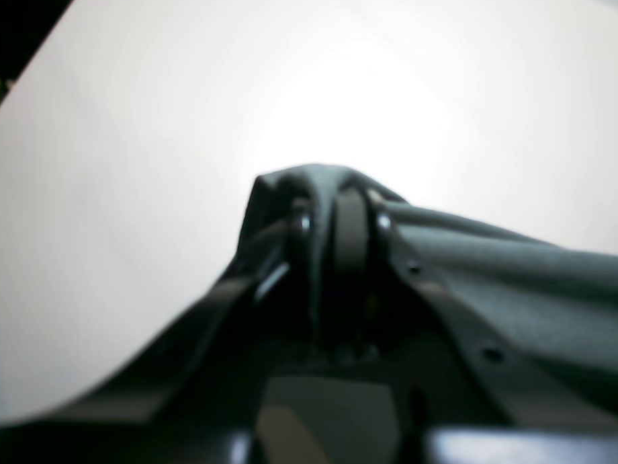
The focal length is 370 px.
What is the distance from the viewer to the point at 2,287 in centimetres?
27.6

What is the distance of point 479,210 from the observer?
328 millimetres

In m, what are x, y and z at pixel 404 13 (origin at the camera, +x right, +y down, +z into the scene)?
(0.111, -0.253, 0.417)

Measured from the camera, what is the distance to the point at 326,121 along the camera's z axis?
0.351 metres

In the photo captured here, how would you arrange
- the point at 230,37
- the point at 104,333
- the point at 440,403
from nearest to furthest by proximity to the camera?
the point at 440,403 < the point at 104,333 < the point at 230,37

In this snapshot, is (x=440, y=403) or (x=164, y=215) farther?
(x=164, y=215)

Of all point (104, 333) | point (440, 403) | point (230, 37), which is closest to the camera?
point (440, 403)

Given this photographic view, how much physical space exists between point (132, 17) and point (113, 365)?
1.098 ft

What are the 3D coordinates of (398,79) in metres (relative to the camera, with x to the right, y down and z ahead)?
(0.095, -0.160, 0.379)

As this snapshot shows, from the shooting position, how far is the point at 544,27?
430mm

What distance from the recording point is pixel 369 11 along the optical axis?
1.355 ft

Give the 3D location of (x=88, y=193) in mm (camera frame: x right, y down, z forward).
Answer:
(-178, -31, 307)

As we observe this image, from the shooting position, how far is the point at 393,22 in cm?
41.0

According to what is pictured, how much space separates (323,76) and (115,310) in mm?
283

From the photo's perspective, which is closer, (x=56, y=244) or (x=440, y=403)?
(x=440, y=403)

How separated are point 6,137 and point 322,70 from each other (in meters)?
0.286

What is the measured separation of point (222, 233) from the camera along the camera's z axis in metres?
0.303

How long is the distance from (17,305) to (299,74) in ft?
1.004

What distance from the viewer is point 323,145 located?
341 mm

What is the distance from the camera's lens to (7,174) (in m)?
0.308

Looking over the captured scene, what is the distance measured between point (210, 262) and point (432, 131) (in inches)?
9.65

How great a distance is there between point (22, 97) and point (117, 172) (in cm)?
11.7
